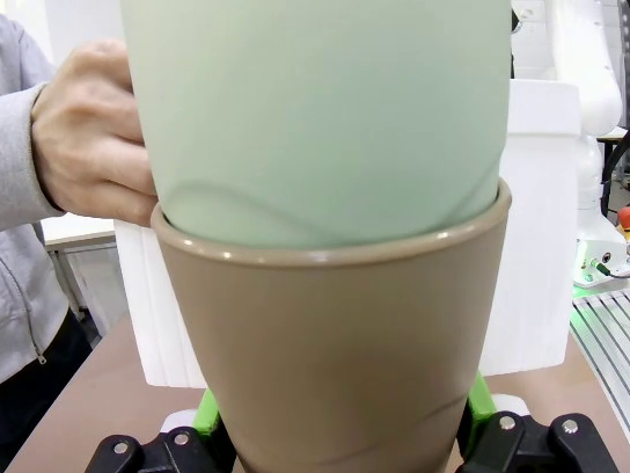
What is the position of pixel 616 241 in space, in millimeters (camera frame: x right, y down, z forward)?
(598, 9, 680)

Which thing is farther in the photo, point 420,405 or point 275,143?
point 420,405

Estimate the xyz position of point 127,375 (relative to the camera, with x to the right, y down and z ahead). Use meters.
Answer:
(-0.226, 0.168, 0.456)

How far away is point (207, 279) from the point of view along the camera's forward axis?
7.3cm

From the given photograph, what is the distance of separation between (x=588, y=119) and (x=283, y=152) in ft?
2.237

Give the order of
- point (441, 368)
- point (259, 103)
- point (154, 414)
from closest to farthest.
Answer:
1. point (259, 103)
2. point (441, 368)
3. point (154, 414)

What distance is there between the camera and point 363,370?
0.075 meters

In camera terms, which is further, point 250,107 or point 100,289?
point 100,289

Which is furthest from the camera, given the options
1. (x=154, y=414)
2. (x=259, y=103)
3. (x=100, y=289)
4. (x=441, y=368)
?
(x=100, y=289)

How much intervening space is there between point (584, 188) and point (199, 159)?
30.66 inches

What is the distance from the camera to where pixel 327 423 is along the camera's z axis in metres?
0.082

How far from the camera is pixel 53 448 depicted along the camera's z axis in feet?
1.131

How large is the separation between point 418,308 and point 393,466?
48mm

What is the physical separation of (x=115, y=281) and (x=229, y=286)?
2182 mm

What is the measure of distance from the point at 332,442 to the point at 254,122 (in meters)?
0.068

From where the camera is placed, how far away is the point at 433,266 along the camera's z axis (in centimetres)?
6.8

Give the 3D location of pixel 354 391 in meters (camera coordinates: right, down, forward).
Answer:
(0.008, 0.030, 0.078)

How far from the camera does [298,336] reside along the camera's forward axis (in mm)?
72

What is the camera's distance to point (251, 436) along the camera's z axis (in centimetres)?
9.3

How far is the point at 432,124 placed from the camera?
6.4cm

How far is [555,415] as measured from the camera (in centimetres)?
31.0

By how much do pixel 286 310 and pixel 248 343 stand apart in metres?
0.012

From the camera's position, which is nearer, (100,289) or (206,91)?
(206,91)
